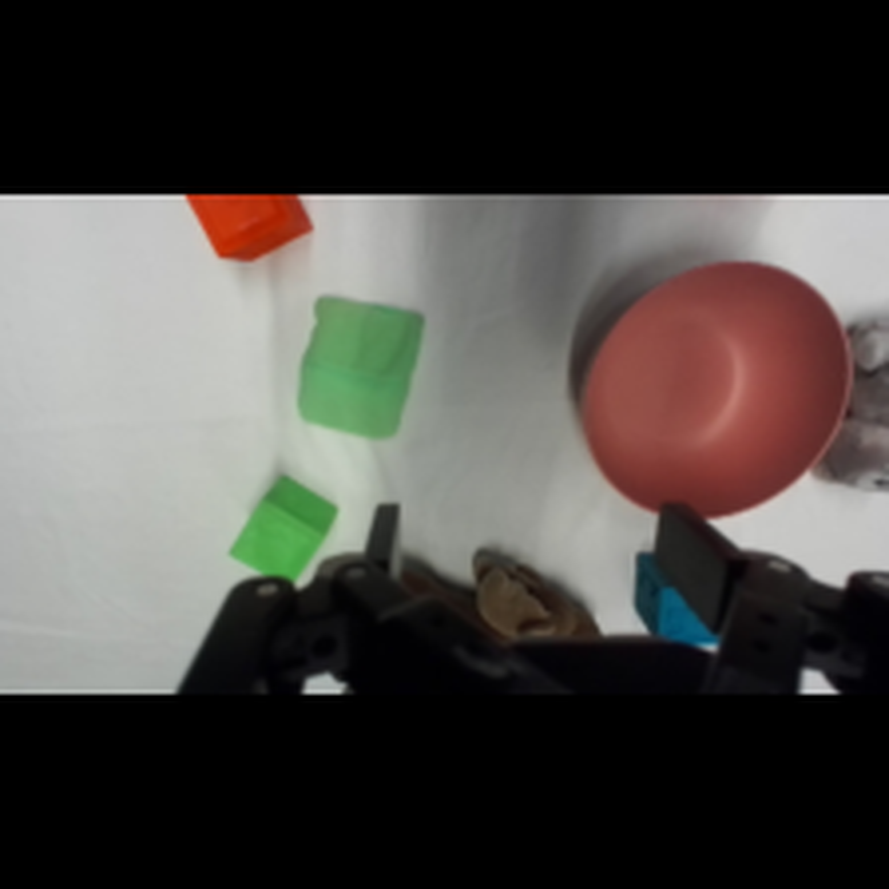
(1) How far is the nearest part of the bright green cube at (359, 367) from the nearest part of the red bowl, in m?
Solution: 0.12
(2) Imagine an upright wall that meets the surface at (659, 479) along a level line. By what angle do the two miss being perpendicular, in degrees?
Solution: 61
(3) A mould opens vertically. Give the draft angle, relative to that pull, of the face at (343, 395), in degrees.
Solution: 69
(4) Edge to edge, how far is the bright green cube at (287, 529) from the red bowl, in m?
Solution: 0.21
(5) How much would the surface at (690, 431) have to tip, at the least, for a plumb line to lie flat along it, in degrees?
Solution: 82
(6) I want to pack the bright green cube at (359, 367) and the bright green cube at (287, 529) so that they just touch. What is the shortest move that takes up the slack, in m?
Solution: 0.06
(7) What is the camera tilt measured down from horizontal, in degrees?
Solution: 74
